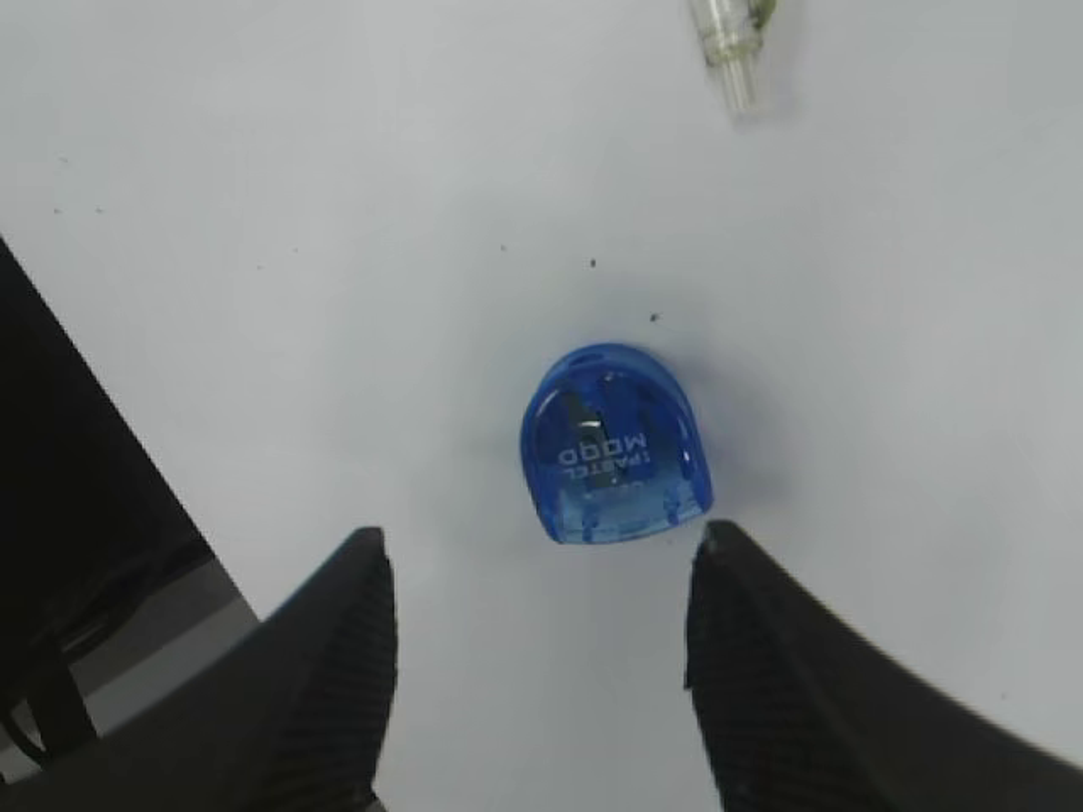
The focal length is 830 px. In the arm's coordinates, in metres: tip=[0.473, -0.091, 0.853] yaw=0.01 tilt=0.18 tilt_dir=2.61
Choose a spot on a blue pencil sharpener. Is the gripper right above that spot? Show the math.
Blue pencil sharpener: pixel (615, 466)
Spot straight below the gripper: (570, 423)
Gap right in the image ≈ 0.009 m
Gap up in the image ≈ -0.009 m
Image right, in the arm's axes = (cos(yaw), sin(yaw)) = (cos(0.01), sin(0.01)) = (1.000, 0.010)
Image up, in the arm's axes = (-sin(yaw), cos(yaw)) = (-0.010, 1.000)
Move = gap right * image right + gap up * image up = 0.009 * (1.000, 0.010) + (-0.009) * (-0.010, 1.000) = (0.009, -0.009) m
Goal = tip + move = (0.473, -0.091) + (0.009, -0.009) = (0.482, -0.100) m
Distance to move = sqrt(0.009^2 + (-0.009)^2) = 0.013 m
Lined up (within 0.02 m)? 0.013 < 0.02, so yes
